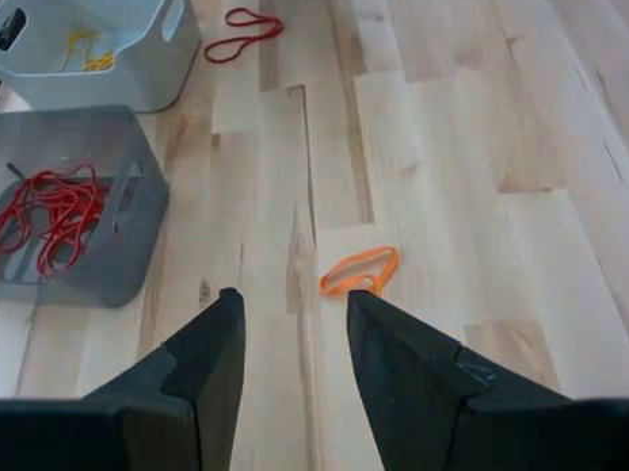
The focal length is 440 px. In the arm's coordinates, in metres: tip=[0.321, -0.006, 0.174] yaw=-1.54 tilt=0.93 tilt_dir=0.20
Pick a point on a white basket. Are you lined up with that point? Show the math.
White basket: at (149, 29)
Where the gripper would land if lowered vertically: (341, 425)
Offset right in the picture ≈ -0.124 m
Offset up in the picture ≈ 0.297 m
Picture right, in the arm's axes = (cos(yaw), sin(yaw)) = (cos(-1.54), sin(-1.54)) = (0.031, -1.000)
Picture up, in the arm's axes = (-sin(yaw), cos(yaw)) = (1.000, 0.031)
Move = offset right · picture right + offset up · picture up = -0.124 · (0.031, -1.000) + 0.297 · (1.000, 0.031) = (0.293, 0.133) m
Target = tip + move = (0.321, -0.006) + (0.293, 0.133) = (0.614, 0.127) m
Distance to move = √(0.293² + 0.133²) = 0.322 m
Lined up (within 0.02 m)? 0.322 ≥ 0.02, so no
